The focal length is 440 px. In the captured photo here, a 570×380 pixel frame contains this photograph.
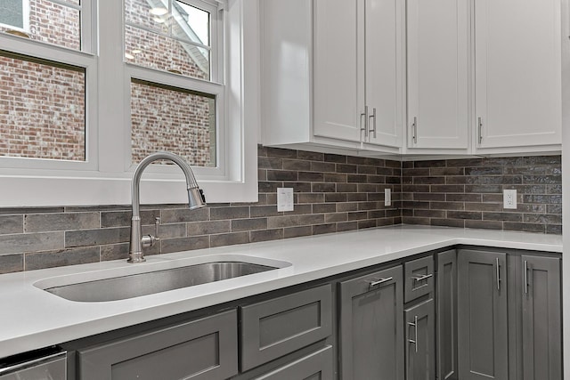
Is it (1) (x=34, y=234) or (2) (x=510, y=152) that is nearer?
(1) (x=34, y=234)

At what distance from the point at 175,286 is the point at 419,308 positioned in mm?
1140

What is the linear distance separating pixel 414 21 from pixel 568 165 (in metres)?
1.32

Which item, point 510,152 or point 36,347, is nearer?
point 36,347

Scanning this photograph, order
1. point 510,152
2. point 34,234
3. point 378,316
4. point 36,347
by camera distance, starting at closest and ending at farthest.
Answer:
point 36,347 < point 34,234 < point 378,316 < point 510,152

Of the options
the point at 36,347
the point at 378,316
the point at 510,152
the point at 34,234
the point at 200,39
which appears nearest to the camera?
the point at 36,347

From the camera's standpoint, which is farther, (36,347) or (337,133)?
(337,133)

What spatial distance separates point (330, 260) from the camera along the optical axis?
64.4 inches

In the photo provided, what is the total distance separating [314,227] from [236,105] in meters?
0.84

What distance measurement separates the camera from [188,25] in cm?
206

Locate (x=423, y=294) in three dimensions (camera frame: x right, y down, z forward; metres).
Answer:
(0.66, 0.50, 2.10)

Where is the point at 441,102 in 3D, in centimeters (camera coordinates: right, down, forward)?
(95, -53, 268)

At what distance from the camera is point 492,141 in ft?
8.60

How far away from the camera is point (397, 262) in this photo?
1917 mm

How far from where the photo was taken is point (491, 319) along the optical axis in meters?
2.28

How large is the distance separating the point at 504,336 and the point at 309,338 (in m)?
1.34

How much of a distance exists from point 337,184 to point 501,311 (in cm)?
111

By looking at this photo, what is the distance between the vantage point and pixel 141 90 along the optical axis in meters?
1.85

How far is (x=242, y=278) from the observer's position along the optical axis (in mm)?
1303

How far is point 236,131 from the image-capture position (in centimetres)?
213

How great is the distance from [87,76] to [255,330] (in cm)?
113

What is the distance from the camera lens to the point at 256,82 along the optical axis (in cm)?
218

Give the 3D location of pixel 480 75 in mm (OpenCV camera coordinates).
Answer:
(1176, -691, 2654)
